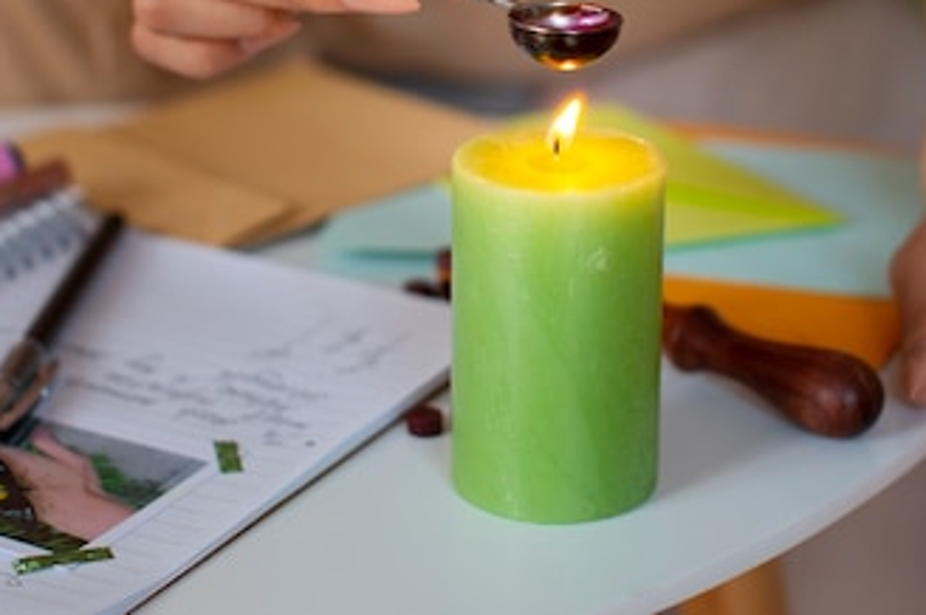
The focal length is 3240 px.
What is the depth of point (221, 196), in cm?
122.9
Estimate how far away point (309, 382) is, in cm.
105.6
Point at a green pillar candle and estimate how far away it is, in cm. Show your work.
Pixel: (554, 323)
Endpoints: (554, 520), (571, 102)
Span in pixels = √((571 − 554)² + (520 − 102)²) = 418 px
Actual span ≈ 12.5 cm
Depth = focal length × actual span / span in pixels = 3240 × 12.5 / 418 = 96.9 cm
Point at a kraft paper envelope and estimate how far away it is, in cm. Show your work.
Pixel: (261, 150)
Endpoints: (29, 156), (486, 128)
Span in pixels = √((486 − 29)² + (156 − 128)²) = 458 px
Actual span ≈ 18.3 cm
Depth = focal length × actual span / span in pixels = 3240 × 18.3 / 458 = 129.5 cm
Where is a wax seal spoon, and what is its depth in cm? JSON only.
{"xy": [526, 21], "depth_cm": 97.0}
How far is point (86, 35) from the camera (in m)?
1.52
